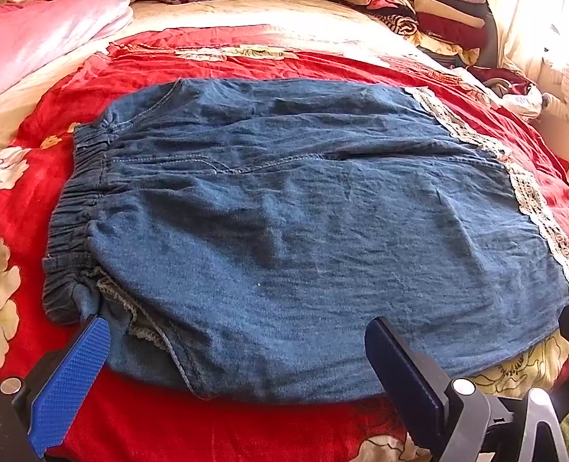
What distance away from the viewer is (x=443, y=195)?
0.846 feet

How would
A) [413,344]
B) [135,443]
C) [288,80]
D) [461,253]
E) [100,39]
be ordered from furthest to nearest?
[100,39] → [288,80] → [461,253] → [413,344] → [135,443]

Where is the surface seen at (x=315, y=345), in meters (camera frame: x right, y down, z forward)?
(0.018, 0.062, 0.162)

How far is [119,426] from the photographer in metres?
0.128

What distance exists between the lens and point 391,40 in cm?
84.3

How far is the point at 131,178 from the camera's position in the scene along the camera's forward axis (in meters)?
0.203

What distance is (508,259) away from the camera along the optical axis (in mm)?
231

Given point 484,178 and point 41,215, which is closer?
point 41,215

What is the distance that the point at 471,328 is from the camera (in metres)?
0.187

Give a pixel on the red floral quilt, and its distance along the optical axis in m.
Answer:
(189, 438), 0.136 m

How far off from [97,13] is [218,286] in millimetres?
845

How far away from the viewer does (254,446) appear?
0.465ft

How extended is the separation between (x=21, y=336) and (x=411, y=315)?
245 mm

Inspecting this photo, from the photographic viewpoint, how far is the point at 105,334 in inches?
3.82

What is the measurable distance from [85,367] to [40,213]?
169 millimetres

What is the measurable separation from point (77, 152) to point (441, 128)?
44.1cm

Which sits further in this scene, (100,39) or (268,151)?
(100,39)

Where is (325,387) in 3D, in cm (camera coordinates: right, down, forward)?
(2.4, 8.1, 15.0)
